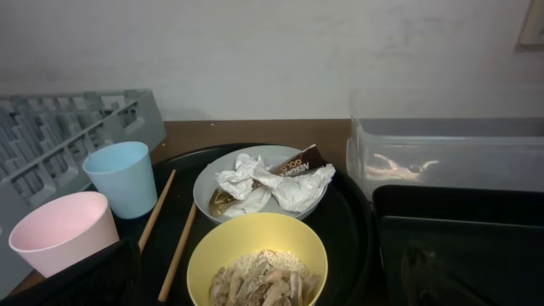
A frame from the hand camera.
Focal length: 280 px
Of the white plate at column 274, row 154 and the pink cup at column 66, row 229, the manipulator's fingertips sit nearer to the pink cup.
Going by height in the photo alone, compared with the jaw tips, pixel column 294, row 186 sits higher.
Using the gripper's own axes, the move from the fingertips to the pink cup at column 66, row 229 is 22.7 cm to the left, 13.4 cm down and 16.7 cm forward.
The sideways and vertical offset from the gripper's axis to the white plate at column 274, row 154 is 0.7 cm to the right and 12.6 cm down.
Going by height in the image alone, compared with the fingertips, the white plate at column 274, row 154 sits higher.
